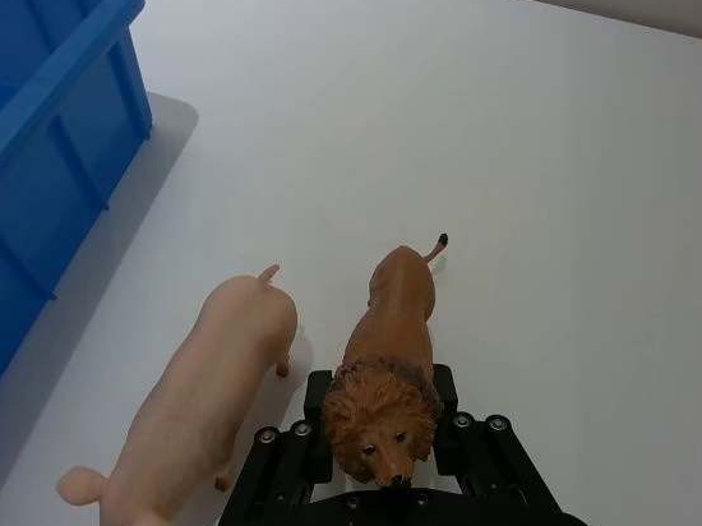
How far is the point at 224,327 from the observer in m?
0.157

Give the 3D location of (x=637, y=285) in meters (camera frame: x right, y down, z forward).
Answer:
(0.140, 0.011, 0.240)

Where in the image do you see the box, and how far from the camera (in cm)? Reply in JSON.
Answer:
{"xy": [86, 130], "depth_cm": 20.3}

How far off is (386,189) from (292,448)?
152 millimetres

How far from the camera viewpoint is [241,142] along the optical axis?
26.5cm

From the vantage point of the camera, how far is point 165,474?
0.444ft

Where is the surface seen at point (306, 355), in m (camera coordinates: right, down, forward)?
(-0.018, 0.037, 0.205)

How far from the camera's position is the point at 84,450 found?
0.582 feet

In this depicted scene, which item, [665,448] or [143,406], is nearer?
[143,406]

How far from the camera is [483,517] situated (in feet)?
0.346

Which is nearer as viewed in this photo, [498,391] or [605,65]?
[498,391]

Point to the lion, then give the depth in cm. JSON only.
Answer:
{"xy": [389, 337], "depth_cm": 15.4}

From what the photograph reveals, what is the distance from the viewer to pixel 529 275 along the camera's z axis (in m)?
0.237

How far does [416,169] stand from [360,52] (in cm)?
10.0

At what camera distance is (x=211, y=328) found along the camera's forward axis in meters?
0.157

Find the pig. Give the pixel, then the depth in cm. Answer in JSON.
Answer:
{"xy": [207, 400], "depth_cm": 14.6}

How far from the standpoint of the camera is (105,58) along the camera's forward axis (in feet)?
0.667

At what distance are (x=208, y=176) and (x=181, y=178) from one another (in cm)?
1.3

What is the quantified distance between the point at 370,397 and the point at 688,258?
0.208 meters

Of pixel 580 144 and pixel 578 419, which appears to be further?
pixel 580 144
